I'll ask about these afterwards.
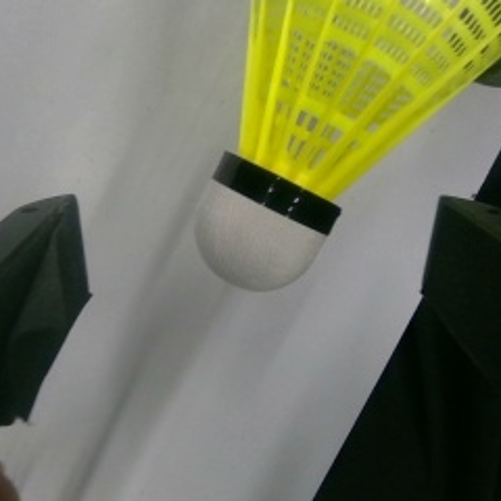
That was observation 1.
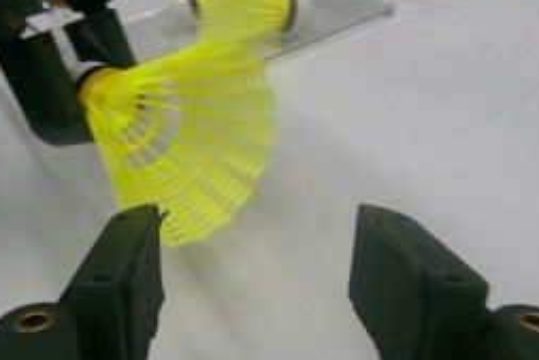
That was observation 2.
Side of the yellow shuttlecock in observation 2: left.
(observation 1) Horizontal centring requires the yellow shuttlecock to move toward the left.
